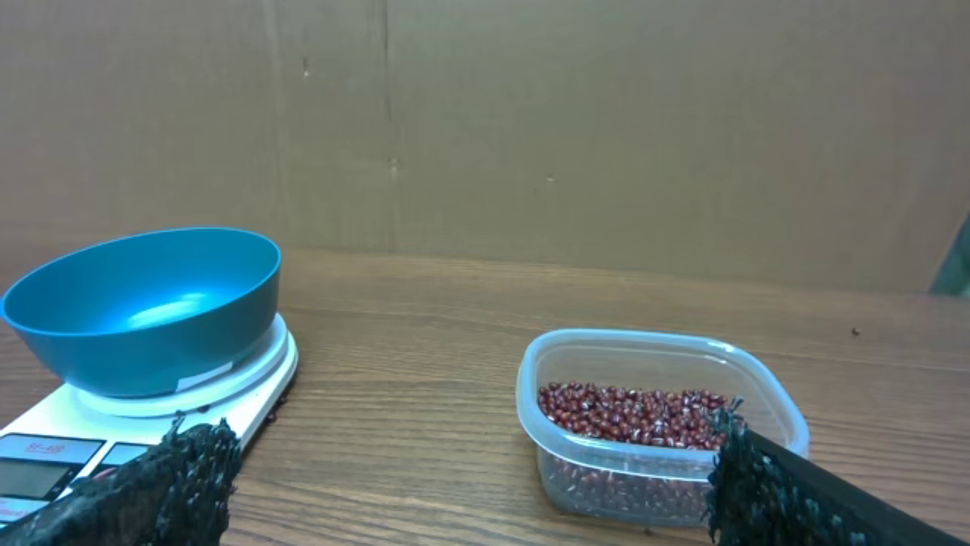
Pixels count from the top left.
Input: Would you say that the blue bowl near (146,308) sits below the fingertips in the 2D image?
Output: No.
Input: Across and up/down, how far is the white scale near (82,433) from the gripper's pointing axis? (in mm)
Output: 256 mm left; 153 mm down.
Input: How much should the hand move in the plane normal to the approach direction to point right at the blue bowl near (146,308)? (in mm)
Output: 277 mm left; 124 mm down.
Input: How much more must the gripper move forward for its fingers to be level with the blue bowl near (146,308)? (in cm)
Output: About 27.9 cm.
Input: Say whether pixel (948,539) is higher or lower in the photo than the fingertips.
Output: Lower.
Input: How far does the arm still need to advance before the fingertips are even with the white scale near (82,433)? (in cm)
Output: About 16.8 cm.
